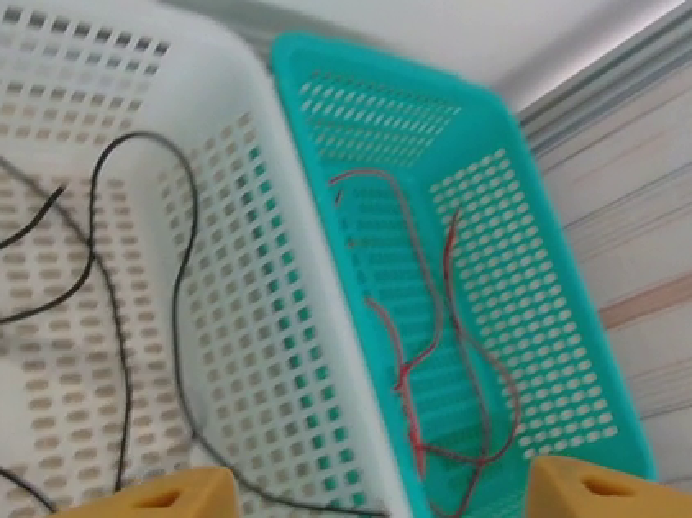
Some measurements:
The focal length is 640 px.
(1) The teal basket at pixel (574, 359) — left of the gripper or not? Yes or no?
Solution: no
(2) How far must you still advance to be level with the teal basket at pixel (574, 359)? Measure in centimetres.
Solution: Something like 35.1 cm.
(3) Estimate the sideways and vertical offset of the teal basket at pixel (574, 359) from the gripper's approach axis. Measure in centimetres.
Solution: Shift 15.8 cm right and 22.5 cm down.
